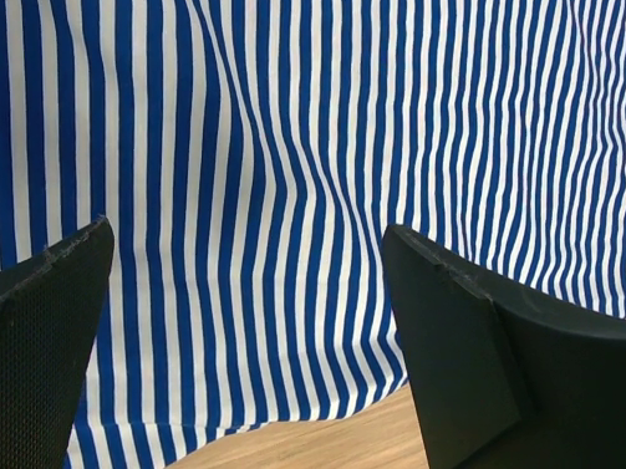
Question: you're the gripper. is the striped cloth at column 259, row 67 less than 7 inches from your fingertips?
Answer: yes

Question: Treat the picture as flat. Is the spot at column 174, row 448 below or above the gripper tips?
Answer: below

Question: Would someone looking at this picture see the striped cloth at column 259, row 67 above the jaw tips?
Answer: yes

